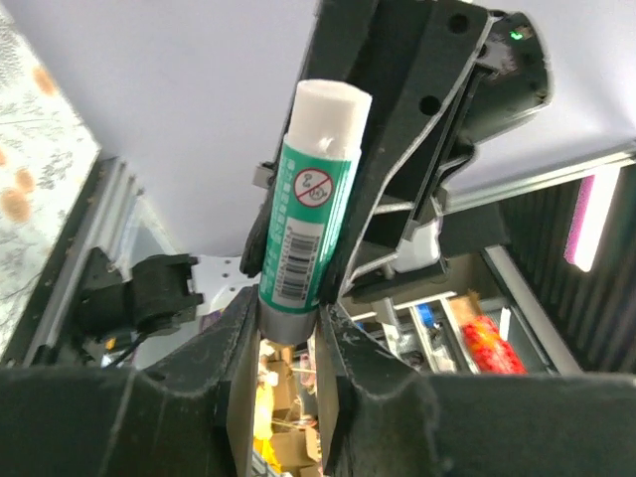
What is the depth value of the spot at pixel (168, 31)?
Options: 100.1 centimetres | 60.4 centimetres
60.4 centimetres
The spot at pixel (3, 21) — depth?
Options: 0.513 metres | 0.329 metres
0.513 metres
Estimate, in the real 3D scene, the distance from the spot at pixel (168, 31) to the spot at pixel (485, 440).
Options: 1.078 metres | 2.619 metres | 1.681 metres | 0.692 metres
0.692 metres
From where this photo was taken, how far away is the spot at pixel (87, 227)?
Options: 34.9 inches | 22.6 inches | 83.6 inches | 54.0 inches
22.6 inches
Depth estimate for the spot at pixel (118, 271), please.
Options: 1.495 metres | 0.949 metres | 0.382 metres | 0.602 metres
0.602 metres
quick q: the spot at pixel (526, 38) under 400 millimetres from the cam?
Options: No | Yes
Yes
